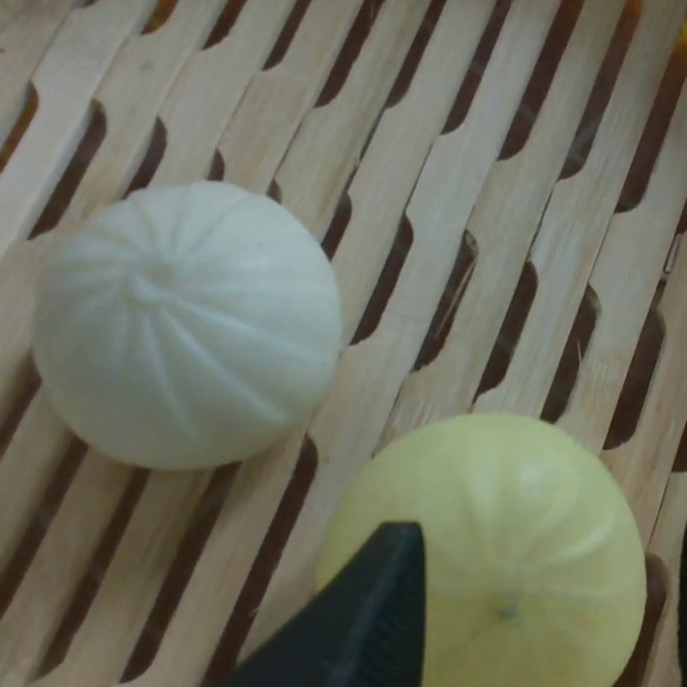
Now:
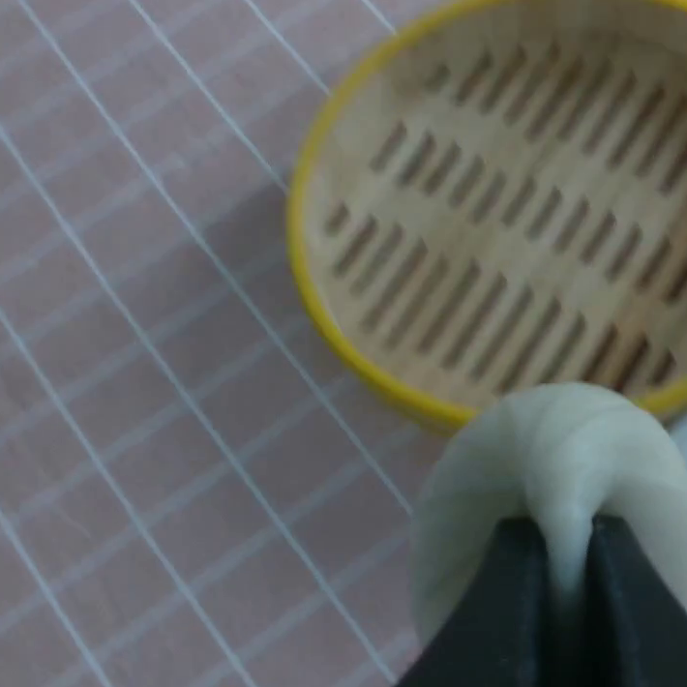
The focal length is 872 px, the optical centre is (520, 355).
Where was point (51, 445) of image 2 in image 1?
out of view
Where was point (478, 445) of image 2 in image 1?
moved
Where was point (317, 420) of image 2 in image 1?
out of view
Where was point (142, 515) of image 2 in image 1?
out of view
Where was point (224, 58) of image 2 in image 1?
out of view
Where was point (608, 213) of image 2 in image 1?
[517, 255]
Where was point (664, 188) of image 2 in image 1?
[627, 192]
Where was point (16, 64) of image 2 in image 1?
out of view
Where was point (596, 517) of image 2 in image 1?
on the gripper
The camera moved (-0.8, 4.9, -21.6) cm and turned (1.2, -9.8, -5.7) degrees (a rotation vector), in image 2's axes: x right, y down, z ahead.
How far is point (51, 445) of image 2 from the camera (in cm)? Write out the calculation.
Match in image 1: out of view, so can't triangulate
Estimated depth ≈ 40.4 cm
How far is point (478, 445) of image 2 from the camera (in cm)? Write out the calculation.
Match in image 1: it moved, so can't triangulate
Estimated depth ≈ 12.1 cm
